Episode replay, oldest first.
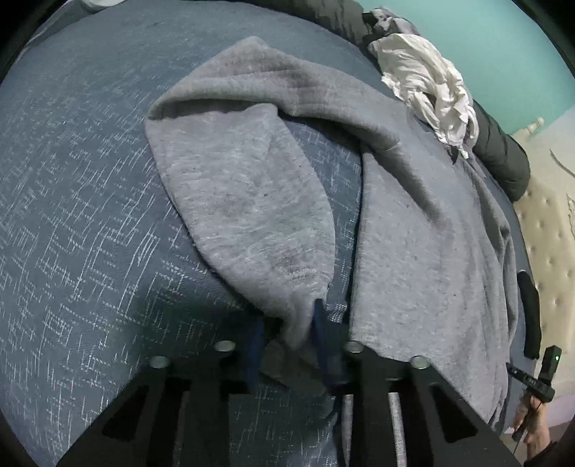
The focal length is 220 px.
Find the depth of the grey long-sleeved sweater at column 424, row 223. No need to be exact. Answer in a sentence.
The grey long-sleeved sweater at column 424, row 223 appears at a camera distance of 0.24 m.

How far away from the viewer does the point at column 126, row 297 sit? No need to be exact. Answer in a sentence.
The point at column 126, row 297 sits 0.10 m from the camera.

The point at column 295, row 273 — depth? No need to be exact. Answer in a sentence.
Along the camera's viewing axis, the point at column 295, row 273 is 0.14 m out.

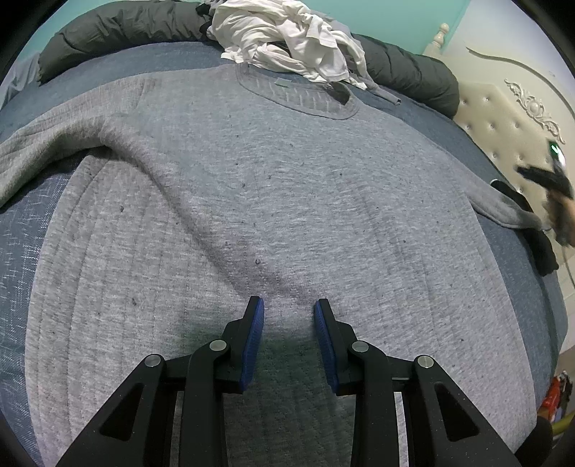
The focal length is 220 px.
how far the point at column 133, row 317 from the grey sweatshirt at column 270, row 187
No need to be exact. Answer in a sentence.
Between the point at column 133, row 317 and the grey sweatshirt at column 270, row 187, the distance is 0.12 m.

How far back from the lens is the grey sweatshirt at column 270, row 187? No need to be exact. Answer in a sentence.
The distance between the camera and the grey sweatshirt at column 270, row 187 comes out to 0.15 m.

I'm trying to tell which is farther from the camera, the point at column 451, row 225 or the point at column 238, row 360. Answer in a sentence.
Seen from the camera, of the point at column 451, row 225 and the point at column 238, row 360 the further one is the point at column 451, row 225.

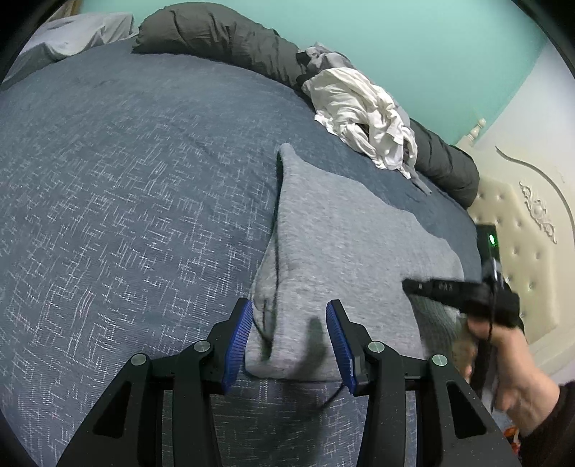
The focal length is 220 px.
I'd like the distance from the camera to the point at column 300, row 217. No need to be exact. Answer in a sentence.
The point at column 300, row 217 is at a depth of 0.21 m.

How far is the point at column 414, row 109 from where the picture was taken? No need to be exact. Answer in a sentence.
Relative to the camera, the point at column 414, row 109 sits at a depth of 0.92 m.

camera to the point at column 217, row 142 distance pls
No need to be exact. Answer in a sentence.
The point at column 217, row 142 sits 0.26 m from the camera.

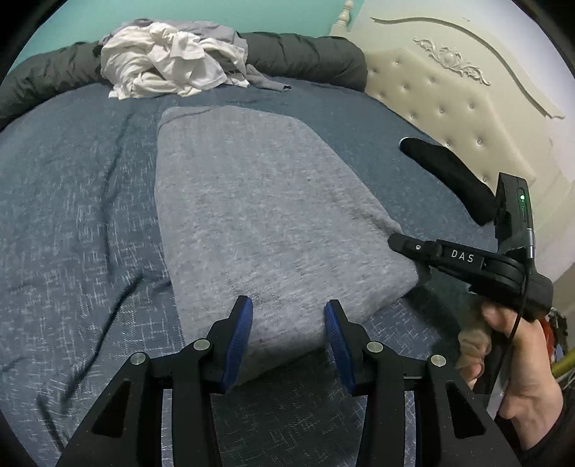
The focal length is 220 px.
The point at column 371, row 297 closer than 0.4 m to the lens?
Yep.

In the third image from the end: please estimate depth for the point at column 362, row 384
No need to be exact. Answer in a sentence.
The point at column 362, row 384 lies at roughly 0.06 m from the camera.

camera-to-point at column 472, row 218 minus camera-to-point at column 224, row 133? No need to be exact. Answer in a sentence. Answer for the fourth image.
Along the depth axis, the point at column 472, row 218 lies beyond the point at column 224, row 133 by 0.15 m.

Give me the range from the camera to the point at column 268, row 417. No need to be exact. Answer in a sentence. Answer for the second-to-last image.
The point at column 268, row 417 sits 0.12 m from the camera.

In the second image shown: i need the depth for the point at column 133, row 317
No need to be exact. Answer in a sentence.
The distance between the camera and the point at column 133, row 317 comes out to 0.08 m.

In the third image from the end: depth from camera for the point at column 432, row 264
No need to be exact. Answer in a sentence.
The scene depth at the point at column 432, row 264 is 0.17 m.

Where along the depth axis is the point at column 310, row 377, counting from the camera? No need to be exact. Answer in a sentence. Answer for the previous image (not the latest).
The estimated depth of the point at column 310, row 377 from the camera is 0.13 m.

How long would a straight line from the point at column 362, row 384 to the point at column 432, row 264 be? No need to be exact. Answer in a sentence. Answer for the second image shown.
The 3D distance between the point at column 362, row 384 and the point at column 432, row 264 comes to 0.15 m.

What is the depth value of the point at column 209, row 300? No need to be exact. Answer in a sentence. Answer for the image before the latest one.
The camera is separated from the point at column 209, row 300 by 0.15 m.

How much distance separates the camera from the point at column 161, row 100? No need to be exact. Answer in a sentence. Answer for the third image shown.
The image puts the point at column 161, row 100 at a depth of 0.27 m.

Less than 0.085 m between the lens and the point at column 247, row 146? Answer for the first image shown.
Nope.

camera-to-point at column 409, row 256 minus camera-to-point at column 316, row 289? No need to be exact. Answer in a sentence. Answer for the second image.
The point at column 409, row 256 sits deeper in the scene than the point at column 316, row 289, by 0.04 m.

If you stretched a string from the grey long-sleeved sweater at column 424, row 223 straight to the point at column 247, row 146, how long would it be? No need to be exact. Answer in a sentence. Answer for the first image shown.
As the crow flies, the grey long-sleeved sweater at column 424, row 223 to the point at column 247, row 146 is 0.22 m.

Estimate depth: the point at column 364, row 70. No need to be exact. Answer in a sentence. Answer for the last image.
The point at column 364, row 70 sits 0.72 m from the camera.

